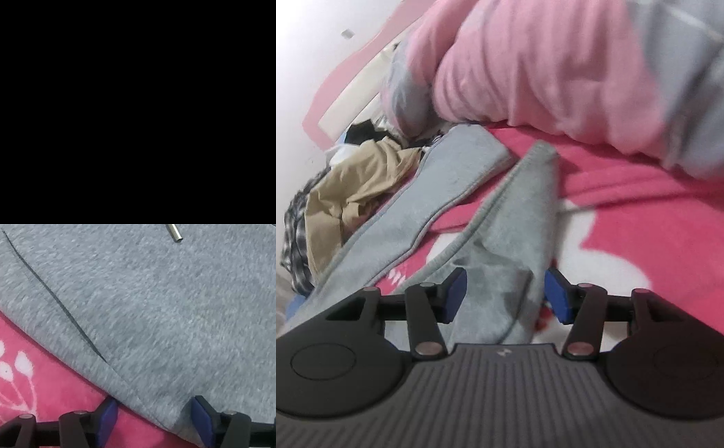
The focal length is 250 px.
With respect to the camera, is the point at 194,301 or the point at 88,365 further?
the point at 194,301

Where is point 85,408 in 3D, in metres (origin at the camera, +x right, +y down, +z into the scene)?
(-0.031, 0.041, 0.137)

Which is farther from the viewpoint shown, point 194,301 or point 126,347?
point 194,301

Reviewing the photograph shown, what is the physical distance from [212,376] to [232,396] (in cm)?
2.1

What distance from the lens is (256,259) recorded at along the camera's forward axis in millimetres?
182

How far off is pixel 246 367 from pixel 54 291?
130 mm

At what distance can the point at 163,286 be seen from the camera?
0.161 metres

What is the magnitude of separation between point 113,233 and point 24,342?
9.5 cm

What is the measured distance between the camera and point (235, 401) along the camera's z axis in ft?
0.478

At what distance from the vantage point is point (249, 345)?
161 mm

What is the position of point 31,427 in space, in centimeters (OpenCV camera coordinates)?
(-3.9, 3.2, 7.9)

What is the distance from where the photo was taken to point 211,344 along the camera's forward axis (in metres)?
0.147

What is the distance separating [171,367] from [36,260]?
10.3cm

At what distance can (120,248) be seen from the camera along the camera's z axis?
16.3cm

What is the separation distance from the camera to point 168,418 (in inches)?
5.22

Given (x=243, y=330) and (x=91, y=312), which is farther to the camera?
(x=243, y=330)

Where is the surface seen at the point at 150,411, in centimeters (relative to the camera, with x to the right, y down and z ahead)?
(0.7, 4.1, 13.1)

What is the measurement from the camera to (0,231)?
0.458 ft

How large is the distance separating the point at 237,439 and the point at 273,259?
0.567ft

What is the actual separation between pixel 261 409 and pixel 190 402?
2.25 inches

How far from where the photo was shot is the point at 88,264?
14.9cm
